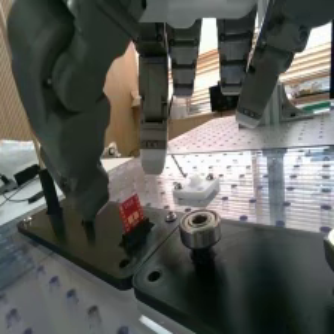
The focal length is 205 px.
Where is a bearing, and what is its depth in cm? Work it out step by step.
Pixel: (200, 228)
Edge pixels: (179, 229), (220, 229)
Size in pixels = 220 - 179 = 41 px
Physical size ~ 2.2 cm
Depth = focal length * physical size / size in pixels = 205 * 2.2 / 41 = 11.0 cm
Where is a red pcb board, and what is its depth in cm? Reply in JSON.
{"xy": [130, 212], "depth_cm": 15.4}
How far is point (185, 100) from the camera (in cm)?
306.6
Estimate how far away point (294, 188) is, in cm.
17.6
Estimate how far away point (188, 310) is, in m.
0.090
